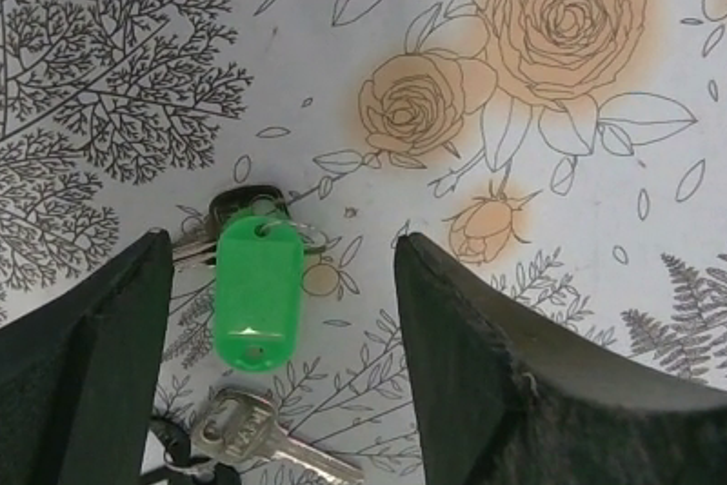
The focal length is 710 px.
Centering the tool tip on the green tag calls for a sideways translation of 7 mm to the left.
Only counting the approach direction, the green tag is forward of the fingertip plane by 15 mm.
